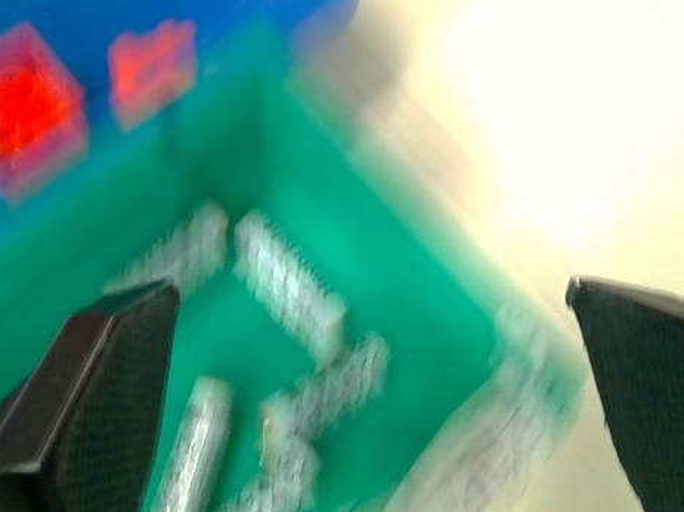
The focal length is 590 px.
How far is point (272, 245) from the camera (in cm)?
20.8
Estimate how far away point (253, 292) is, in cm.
20.5
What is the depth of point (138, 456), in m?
0.077
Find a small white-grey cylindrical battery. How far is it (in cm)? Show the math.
Location: (192, 465)
Edge pixels: (166, 470), (212, 485)
Size in pixels = √((212 - 166)² + (485 - 470)²) = 48 px
Physical size ≈ 1.5 cm
Distance from the camera = focal length × physical size / size in pixels = 590 × 1.5 / 48 = 18.4 cm
